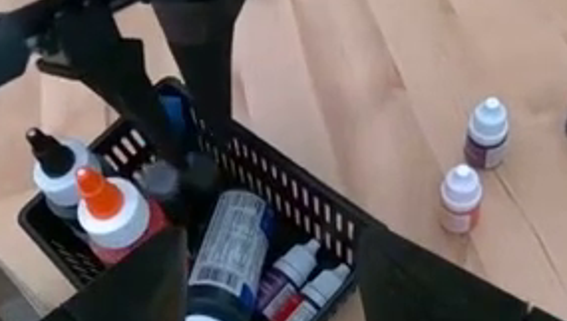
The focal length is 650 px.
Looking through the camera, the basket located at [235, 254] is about 0.291 m away.
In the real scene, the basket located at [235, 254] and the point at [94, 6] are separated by 0.124 m, point to point.
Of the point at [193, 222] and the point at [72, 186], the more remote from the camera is the point at [193, 222].
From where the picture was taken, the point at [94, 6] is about 0.237 m away.
